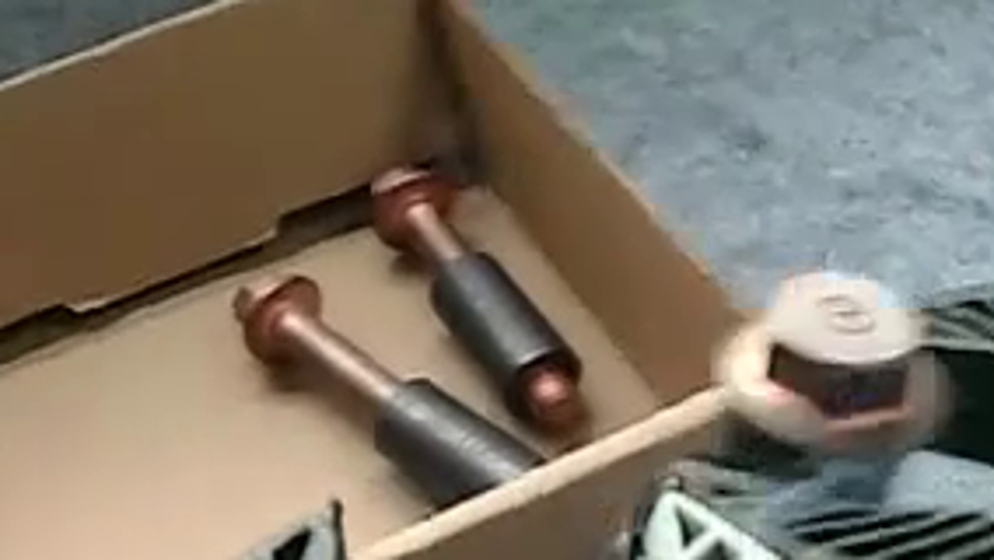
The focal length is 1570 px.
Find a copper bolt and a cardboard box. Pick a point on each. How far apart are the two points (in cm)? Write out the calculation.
Copper bolt: at (278, 309), depth ~ 32.4 cm
Cardboard box: at (29, 421), depth ~ 33.2 cm
Gap in the image plane ~ 5.8 cm
Depth gap = 33.2 - 32.4 = 0.8 cm
Straight-line distance = sqrt(gap in the image plane**2 + depth gap**2) = sqrt(5.8**2 + 0.8**2) = 5.9 cm
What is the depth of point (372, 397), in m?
0.309
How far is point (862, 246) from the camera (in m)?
0.340
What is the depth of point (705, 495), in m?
0.152
